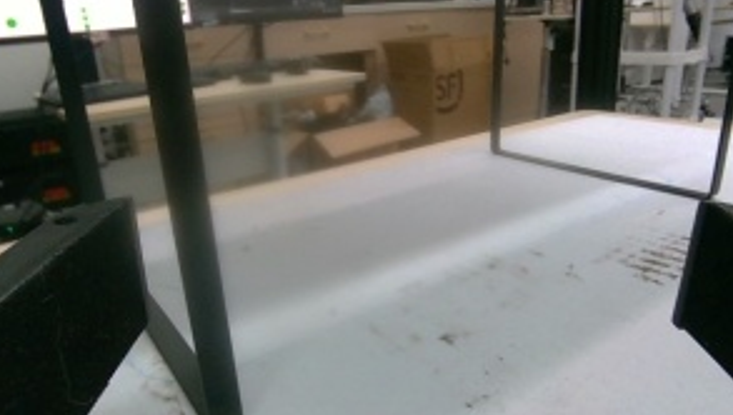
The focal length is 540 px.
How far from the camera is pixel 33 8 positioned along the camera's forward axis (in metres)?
1.34

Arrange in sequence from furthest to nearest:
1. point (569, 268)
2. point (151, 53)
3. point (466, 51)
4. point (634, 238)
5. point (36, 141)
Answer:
point (466, 51)
point (36, 141)
point (634, 238)
point (569, 268)
point (151, 53)

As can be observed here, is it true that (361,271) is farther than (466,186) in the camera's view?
No

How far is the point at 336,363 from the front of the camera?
0.746 ft

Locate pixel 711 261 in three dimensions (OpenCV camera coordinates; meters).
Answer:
(0.055, 0.009, 0.087)

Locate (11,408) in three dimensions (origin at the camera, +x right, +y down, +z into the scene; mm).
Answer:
(-39, 22, 59)

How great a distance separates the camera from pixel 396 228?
0.36m

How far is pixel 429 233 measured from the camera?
35.2 centimetres

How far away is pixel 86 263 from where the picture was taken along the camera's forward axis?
7.4 centimetres

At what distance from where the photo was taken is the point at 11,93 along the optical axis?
2.62 m

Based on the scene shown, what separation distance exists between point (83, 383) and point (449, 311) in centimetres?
20.6

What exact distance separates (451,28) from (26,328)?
3.18m

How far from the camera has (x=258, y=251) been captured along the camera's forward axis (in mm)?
339

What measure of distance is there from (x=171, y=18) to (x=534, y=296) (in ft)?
0.68

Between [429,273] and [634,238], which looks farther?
[634,238]

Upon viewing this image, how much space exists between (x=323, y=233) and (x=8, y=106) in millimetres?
2892

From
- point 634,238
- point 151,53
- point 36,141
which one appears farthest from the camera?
point 36,141

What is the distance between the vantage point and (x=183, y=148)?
0.15 meters

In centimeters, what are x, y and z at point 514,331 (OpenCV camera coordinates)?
(6.5, 5.5, 24.3)

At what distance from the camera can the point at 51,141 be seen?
2358mm

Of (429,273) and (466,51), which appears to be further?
(466,51)

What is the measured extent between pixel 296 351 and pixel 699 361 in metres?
0.16

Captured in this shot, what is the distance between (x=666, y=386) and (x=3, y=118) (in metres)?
2.78
